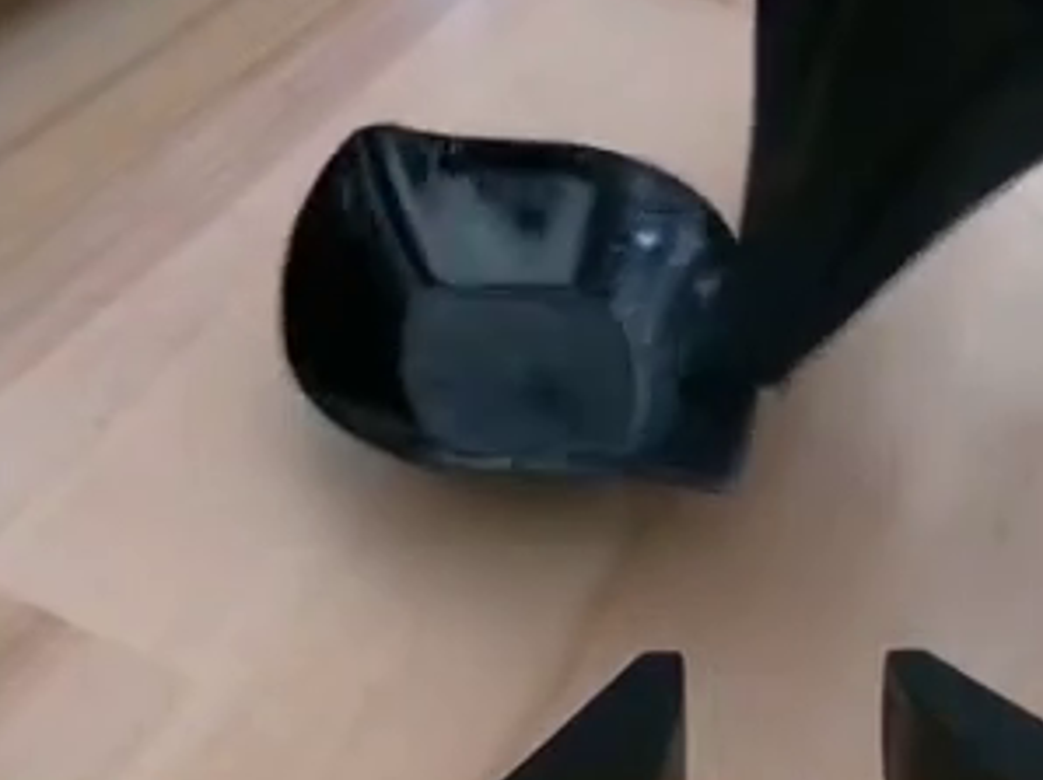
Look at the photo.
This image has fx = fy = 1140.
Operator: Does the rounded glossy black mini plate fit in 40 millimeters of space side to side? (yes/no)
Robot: no
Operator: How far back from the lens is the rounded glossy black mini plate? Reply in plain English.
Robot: From the lens, the rounded glossy black mini plate is about 194 millimeters away.
